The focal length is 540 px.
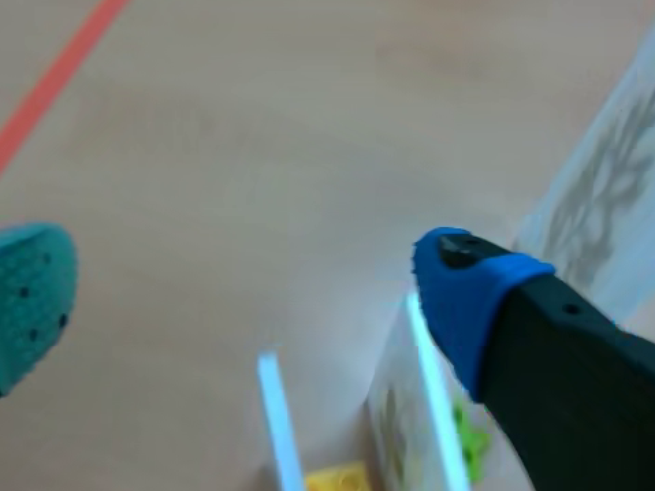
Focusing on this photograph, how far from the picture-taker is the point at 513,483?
0.24m

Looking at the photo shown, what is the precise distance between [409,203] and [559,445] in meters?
0.25

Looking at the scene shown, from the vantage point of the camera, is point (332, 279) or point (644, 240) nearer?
point (644, 240)

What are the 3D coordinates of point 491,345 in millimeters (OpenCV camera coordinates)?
(31, 19, 103)

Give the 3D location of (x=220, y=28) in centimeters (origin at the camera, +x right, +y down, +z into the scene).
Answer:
(-8.4, -17.1, 41.1)

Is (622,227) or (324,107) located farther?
(324,107)

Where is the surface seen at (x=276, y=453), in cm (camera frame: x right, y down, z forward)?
(-1.3, 5.1, 13.3)

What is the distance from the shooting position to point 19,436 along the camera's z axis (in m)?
0.24

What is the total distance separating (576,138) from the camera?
0.36m

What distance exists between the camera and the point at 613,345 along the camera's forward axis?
0.07 meters

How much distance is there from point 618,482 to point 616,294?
4.61 inches

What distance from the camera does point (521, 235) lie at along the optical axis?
11.21 inches

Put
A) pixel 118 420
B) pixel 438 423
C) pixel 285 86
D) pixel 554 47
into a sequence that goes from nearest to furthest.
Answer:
pixel 438 423, pixel 118 420, pixel 285 86, pixel 554 47

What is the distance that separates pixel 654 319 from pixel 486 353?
22.7 cm

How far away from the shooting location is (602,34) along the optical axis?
41.3 cm

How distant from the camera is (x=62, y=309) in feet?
0.39

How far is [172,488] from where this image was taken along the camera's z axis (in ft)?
0.77

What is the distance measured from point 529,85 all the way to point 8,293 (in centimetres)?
37.0

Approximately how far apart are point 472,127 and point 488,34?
0.10 m

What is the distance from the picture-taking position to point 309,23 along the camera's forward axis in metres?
0.42

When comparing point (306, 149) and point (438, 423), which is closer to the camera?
point (438, 423)

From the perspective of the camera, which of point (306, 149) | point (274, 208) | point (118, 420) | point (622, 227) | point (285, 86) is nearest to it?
point (622, 227)
